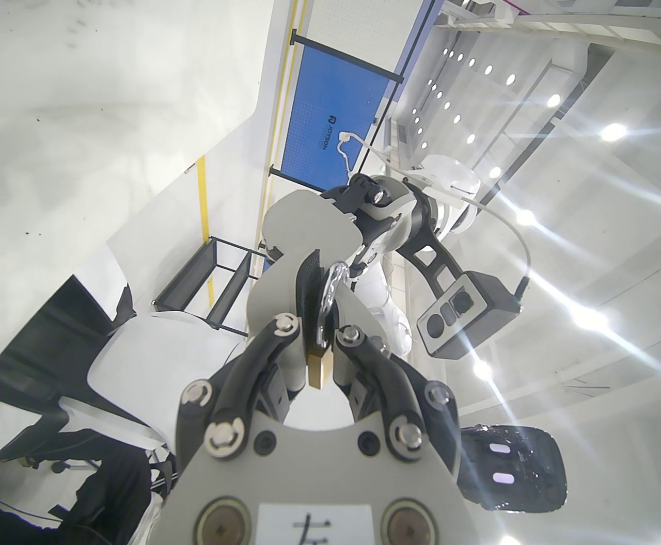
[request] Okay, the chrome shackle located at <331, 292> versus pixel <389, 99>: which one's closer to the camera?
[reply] The chrome shackle located at <331, 292>
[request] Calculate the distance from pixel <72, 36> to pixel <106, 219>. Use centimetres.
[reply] About 17.8 centimetres
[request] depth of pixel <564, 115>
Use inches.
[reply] About 223.1 inches
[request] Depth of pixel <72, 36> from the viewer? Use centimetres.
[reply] About 15.3 centimetres
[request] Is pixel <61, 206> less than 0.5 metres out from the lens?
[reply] Yes
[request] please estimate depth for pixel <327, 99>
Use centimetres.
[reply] About 263.5 centimetres
